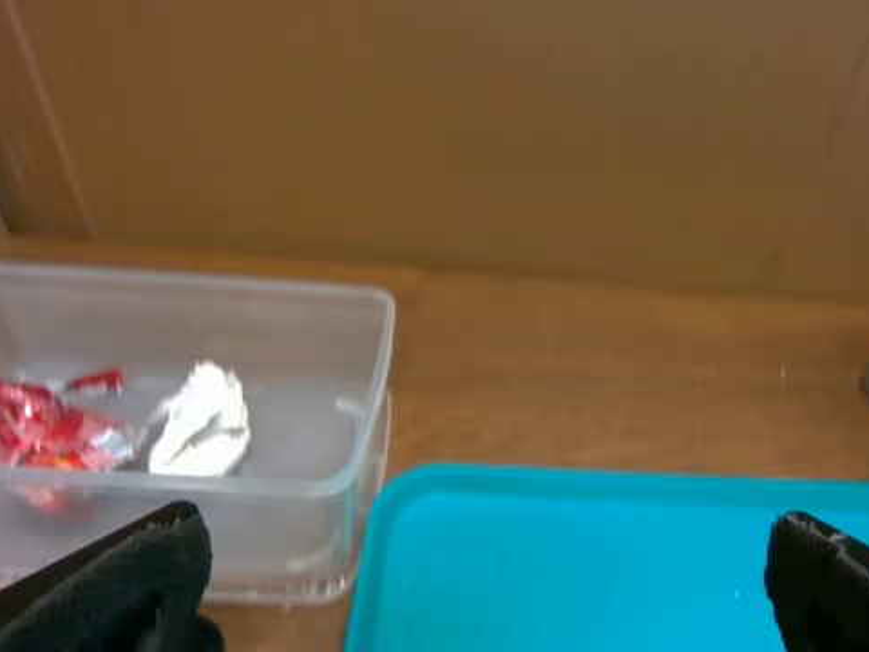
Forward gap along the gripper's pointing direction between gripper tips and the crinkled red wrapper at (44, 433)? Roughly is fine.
Approx. 25 centimeters
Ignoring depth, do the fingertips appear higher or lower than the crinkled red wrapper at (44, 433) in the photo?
Lower
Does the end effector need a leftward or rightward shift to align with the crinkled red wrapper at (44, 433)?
Left
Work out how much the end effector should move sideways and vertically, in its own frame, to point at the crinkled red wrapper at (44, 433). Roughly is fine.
30 centimeters to the left / 16 centimeters down
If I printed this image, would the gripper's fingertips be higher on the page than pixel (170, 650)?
Yes
